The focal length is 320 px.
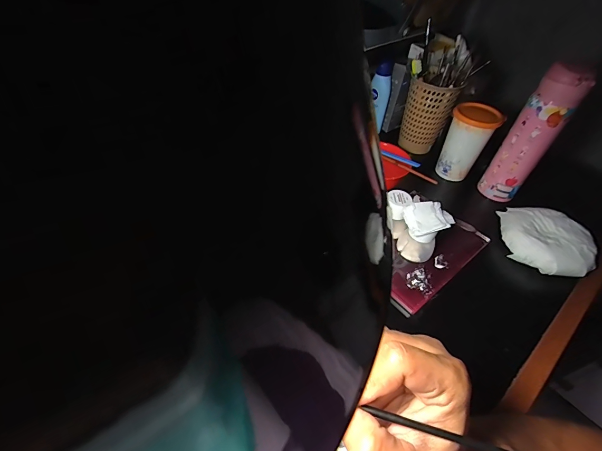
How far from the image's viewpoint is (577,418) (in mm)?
1043

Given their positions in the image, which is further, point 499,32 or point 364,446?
point 499,32

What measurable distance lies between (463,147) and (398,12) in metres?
0.30

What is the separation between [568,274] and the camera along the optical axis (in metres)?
0.44

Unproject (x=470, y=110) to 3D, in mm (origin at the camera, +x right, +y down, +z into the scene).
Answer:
(291, -195, 543)

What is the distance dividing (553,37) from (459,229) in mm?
653

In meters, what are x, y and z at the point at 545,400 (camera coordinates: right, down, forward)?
(0.848, 0.603, 1.102)

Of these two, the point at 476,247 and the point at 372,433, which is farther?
the point at 476,247

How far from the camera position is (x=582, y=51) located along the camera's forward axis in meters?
0.72

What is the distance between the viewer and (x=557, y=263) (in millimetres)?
441

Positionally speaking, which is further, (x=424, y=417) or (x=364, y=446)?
(x=424, y=417)

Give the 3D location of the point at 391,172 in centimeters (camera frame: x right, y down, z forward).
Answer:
(15.5, -9.0, 53.7)

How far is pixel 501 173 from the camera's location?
54.6cm

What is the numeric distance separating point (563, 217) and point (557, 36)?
0.56 metres

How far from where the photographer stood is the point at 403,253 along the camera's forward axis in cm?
46.5

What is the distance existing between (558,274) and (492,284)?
0.11m

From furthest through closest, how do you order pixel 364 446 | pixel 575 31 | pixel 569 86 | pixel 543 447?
pixel 575 31
pixel 569 86
pixel 543 447
pixel 364 446

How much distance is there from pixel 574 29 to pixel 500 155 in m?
0.45

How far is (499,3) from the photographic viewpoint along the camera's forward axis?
3.039 feet

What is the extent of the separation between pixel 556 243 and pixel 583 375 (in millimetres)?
826

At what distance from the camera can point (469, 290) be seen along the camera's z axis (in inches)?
22.03

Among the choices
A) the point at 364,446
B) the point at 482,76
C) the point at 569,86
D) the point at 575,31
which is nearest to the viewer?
the point at 364,446

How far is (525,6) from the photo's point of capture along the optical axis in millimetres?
841
